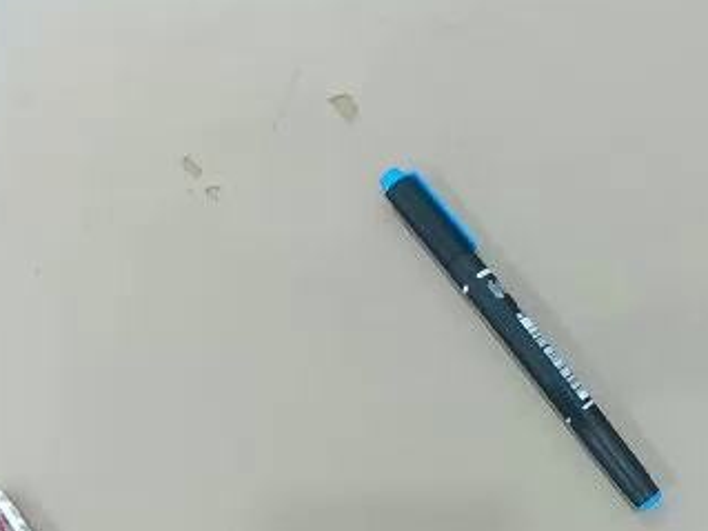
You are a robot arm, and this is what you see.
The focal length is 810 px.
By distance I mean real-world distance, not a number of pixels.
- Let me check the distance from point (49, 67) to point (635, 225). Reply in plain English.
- Somewhere around 23.6 cm.
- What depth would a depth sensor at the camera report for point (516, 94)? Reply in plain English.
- Looks like 26.6 cm.
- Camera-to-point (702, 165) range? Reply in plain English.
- Roughly 24.7 cm.
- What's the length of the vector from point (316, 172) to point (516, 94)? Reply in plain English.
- 7.3 cm or so.
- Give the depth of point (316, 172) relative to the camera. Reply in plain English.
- It's roughly 27.4 cm from the lens.
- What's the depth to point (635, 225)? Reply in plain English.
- The depth is 24.7 cm.
